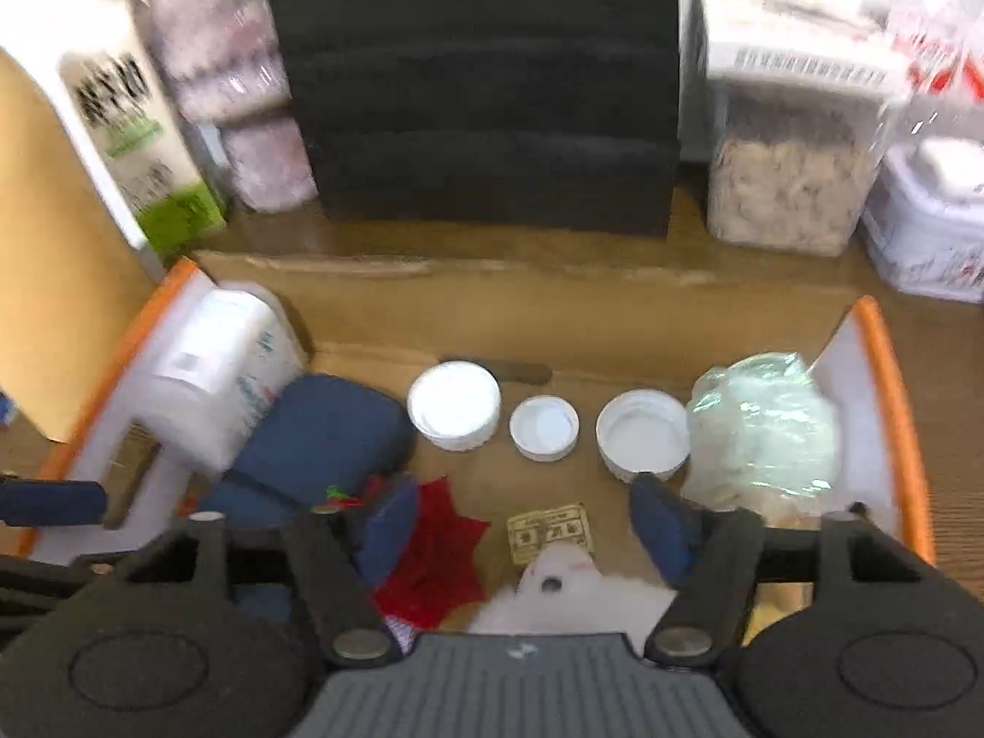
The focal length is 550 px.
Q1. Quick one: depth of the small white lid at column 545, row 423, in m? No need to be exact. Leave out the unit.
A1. 0.24

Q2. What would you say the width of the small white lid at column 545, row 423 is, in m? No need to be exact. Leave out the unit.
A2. 0.03

